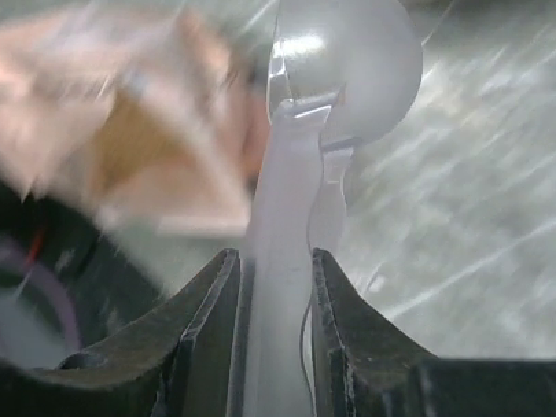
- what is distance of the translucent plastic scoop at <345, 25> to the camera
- Roughly 16.5 centimeters
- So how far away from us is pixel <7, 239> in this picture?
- Roughly 54.9 centimeters
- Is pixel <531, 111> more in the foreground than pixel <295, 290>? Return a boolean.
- False
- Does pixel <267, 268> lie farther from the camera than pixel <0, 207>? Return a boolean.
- False
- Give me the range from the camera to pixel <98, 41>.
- Roughly 37.0 centimeters
